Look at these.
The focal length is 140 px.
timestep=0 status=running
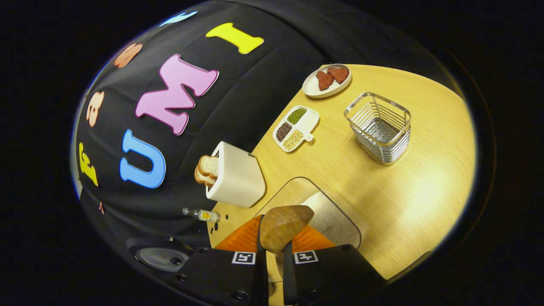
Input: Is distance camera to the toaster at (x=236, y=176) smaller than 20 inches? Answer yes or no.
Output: Yes.
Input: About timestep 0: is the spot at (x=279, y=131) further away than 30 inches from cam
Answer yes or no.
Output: No.
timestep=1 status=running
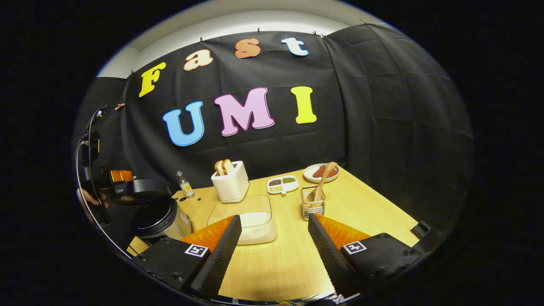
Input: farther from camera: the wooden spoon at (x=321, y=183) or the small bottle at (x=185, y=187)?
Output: The small bottle.
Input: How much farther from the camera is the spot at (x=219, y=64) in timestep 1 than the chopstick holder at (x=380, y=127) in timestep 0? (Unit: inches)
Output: 19.0 inches.
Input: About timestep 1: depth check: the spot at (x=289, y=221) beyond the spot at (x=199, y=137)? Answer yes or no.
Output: No.
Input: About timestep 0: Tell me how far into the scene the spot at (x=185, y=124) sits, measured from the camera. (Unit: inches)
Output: 19.5 inches.
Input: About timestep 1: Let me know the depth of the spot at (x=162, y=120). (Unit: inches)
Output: 27.7 inches.
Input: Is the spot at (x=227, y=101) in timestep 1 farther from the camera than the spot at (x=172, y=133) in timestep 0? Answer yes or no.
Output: Yes.
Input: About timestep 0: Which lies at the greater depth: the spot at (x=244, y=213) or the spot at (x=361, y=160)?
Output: The spot at (x=244, y=213).
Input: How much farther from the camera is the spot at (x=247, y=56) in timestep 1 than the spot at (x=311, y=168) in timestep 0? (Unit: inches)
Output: 15.5 inches.
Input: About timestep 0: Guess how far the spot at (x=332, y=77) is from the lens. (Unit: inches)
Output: 14.7 inches.
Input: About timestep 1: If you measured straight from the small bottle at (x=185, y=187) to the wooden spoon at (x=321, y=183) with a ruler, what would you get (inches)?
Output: 29.5 inches.
